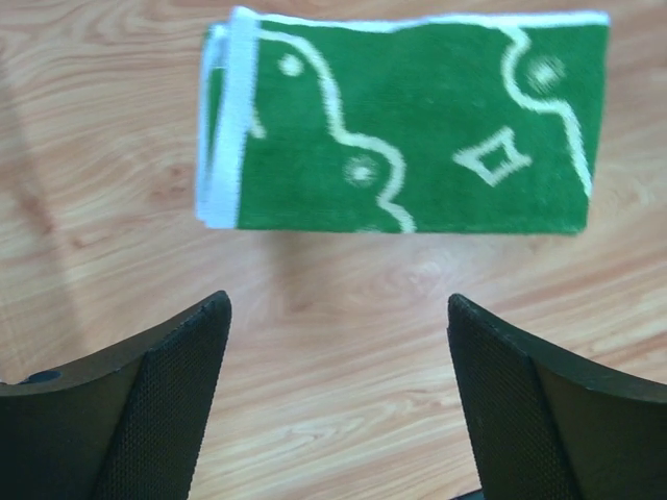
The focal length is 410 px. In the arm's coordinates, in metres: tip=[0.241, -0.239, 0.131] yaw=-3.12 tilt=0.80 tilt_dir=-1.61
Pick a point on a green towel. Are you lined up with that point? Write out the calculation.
Green towel: at (454, 122)
Spot straight below the gripper: (327, 271)
Offset right in the image ≈ 0.078 m
Offset up in the image ≈ 0.094 m
Image right, in the arm's axes = (cos(yaw), sin(yaw)) = (cos(-3.12), sin(-3.12)) = (-1.000, -0.022)
Image up, in the arm's axes = (-sin(yaw), cos(yaw)) = (0.022, -1.000)
Move = offset right × image right + offset up × image up = 0.078 × (-1.000, -0.022) + 0.094 × (0.022, -1.000) = (-0.076, -0.096) m
New position = tip + move = (0.241, -0.239) + (-0.076, -0.096) = (0.165, -0.335) m
Length of the move = √((-0.076)² + (-0.096)²) = 0.122 m
Lined up (within 0.02 m)? 0.122 ≥ 0.02, so no
